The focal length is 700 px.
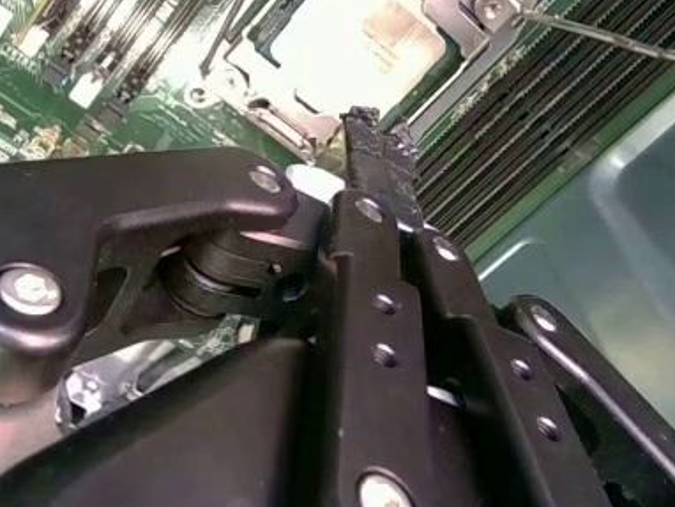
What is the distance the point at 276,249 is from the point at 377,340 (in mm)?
32

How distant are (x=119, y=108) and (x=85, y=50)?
0.82 inches

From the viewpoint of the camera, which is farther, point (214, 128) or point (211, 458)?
point (214, 128)

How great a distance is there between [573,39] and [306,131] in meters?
0.089

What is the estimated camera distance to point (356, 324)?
0.087m

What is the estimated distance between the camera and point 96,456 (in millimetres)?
62

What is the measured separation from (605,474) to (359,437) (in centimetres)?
5.3

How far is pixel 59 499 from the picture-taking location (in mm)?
57

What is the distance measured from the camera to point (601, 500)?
79 millimetres

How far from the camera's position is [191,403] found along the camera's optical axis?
73 millimetres

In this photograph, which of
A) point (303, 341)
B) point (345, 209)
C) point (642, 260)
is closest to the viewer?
point (303, 341)

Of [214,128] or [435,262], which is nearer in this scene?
[435,262]

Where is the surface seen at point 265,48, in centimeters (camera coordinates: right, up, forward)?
(-2.2, 6.3, 21.3)

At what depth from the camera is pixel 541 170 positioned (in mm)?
243

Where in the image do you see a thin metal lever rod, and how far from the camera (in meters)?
(612,37), 0.216 meters

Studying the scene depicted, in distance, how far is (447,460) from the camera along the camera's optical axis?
0.084 meters

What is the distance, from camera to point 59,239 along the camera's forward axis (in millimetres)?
78

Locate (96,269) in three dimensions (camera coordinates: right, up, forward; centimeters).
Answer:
(-2.7, -0.2, 7.8)
